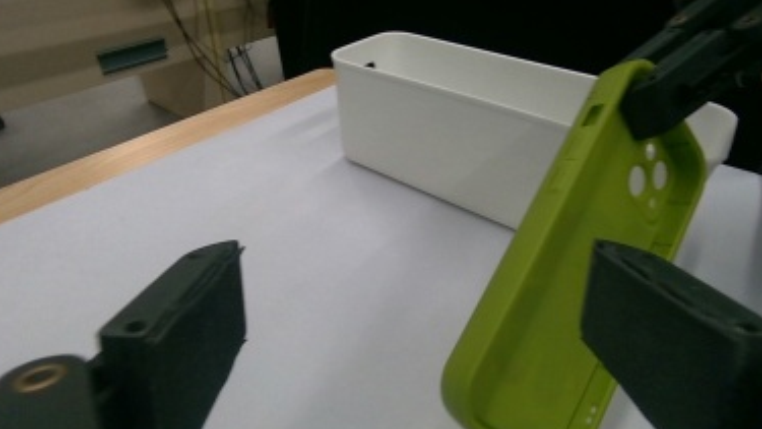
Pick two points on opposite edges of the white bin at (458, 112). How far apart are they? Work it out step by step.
Actual size: about 12.5 cm
Opposite edges: (414, 185), (470, 50)
Apparent size = sqrt((470 - 414)^2 + (185 - 50)^2) = 146 px
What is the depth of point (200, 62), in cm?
149.7
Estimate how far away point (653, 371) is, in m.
0.076
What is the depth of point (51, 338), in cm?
25.3
